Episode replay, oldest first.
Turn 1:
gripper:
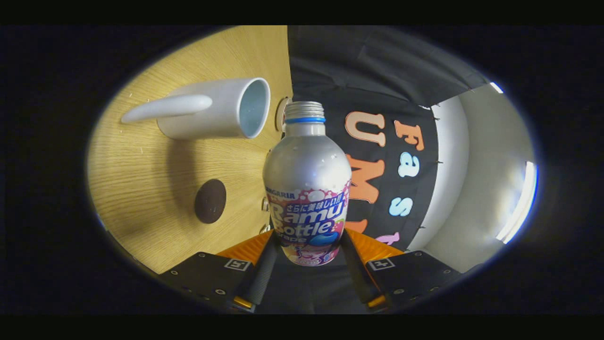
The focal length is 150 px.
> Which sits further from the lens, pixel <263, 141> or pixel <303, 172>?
Pixel <263, 141>.
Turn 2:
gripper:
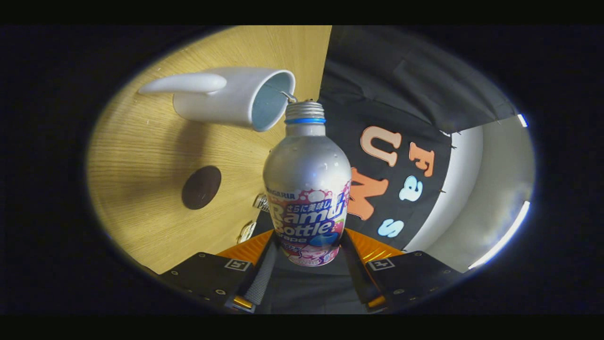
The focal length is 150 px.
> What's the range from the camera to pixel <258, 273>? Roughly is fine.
7 centimetres.
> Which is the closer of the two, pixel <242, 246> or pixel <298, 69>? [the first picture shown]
Pixel <242, 246>.
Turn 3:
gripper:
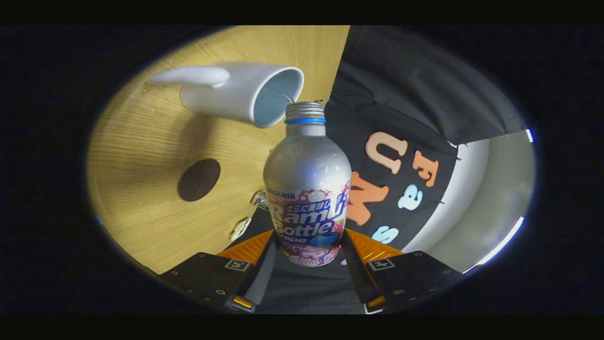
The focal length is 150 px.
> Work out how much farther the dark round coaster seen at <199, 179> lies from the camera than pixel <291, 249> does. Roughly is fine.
9 centimetres.
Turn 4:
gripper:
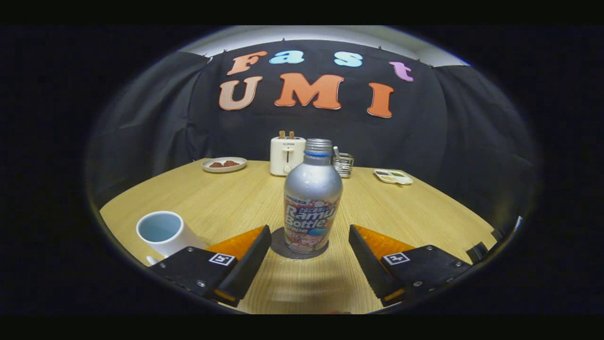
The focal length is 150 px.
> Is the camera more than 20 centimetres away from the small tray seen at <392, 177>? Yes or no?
Yes.
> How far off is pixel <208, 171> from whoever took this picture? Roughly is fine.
52 centimetres.
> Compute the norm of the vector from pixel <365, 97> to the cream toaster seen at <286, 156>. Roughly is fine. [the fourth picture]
52 centimetres.
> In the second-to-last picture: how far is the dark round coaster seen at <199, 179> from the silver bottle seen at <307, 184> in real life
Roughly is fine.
21 centimetres.
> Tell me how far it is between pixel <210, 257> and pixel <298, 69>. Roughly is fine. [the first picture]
82 centimetres.
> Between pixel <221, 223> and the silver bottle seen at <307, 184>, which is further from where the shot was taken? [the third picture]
Pixel <221, 223>.
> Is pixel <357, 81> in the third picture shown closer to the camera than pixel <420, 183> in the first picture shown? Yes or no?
Yes.
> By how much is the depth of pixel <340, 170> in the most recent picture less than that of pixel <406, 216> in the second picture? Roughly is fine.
22 centimetres.
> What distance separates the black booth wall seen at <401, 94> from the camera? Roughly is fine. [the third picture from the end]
57 centimetres.
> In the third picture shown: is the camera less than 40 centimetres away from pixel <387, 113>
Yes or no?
No.
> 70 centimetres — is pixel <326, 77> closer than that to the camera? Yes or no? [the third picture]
Yes.
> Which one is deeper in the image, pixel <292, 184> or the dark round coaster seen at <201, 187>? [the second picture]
The dark round coaster seen at <201, 187>.
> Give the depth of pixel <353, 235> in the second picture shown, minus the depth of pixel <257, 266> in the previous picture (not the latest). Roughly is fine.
4 centimetres.
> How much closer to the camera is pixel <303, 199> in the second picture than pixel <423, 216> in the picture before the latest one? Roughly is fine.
65 centimetres.
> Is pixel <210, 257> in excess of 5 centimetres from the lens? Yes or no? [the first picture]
Yes.
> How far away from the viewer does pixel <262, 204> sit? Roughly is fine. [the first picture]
56 centimetres.
